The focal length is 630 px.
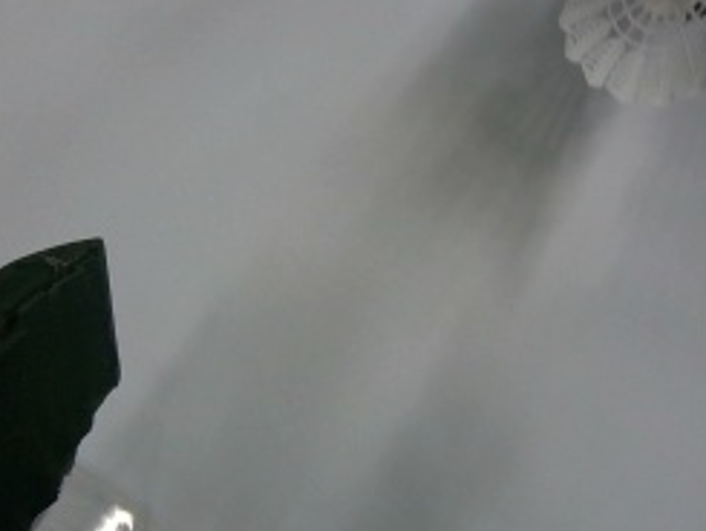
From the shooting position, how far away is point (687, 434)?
24.1 centimetres

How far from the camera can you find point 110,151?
0.321m

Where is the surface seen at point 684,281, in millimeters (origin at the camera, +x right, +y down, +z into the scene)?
(147, 7, 275)

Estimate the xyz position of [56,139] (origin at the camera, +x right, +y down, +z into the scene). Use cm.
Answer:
(-15.6, -6.6, 32.7)

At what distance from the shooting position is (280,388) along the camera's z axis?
0.253 m

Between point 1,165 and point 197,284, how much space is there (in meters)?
0.131

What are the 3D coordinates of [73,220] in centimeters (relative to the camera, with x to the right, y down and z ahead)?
(-13.3, -2.1, 29.9)

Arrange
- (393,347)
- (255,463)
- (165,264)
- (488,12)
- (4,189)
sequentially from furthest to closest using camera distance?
(488,12)
(4,189)
(165,264)
(393,347)
(255,463)

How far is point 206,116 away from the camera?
333 millimetres

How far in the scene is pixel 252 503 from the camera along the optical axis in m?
0.231

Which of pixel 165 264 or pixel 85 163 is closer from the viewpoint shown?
pixel 165 264

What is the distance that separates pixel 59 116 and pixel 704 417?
34.0 centimetres

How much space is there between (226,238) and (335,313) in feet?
0.213

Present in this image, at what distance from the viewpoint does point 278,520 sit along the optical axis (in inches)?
8.97

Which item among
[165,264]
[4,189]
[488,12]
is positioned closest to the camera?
[165,264]

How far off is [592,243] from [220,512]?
195 mm

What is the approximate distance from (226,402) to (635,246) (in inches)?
7.62

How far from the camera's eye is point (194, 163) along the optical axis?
316 mm

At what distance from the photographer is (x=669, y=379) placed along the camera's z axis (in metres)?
0.252

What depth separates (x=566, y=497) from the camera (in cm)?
23.0

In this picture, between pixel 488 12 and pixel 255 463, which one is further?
pixel 488 12

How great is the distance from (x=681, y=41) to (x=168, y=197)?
22.9 centimetres

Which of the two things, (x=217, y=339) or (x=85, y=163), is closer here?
(x=217, y=339)
